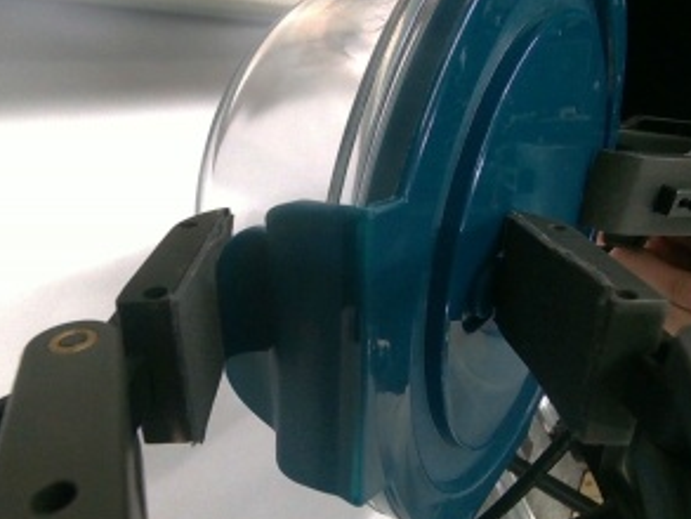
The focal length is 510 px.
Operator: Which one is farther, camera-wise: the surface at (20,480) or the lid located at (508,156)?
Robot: lid located at (508,156)
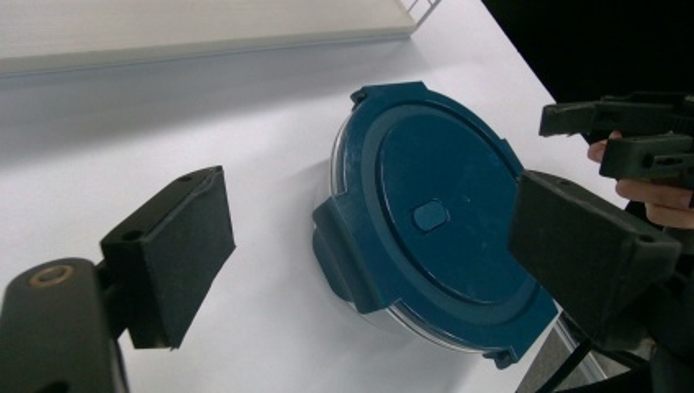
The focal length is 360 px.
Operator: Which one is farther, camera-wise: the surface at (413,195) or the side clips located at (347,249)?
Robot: surface at (413,195)
